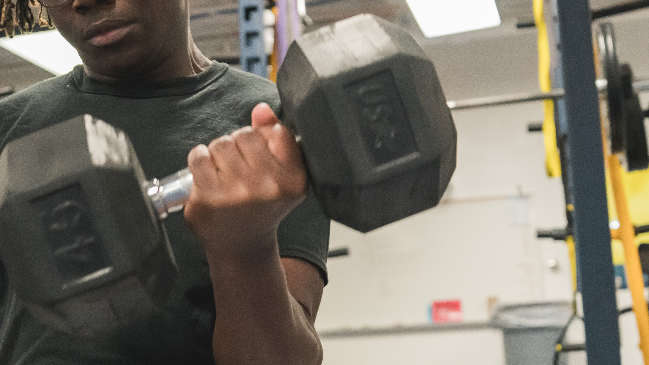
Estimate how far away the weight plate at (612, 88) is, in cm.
236.5
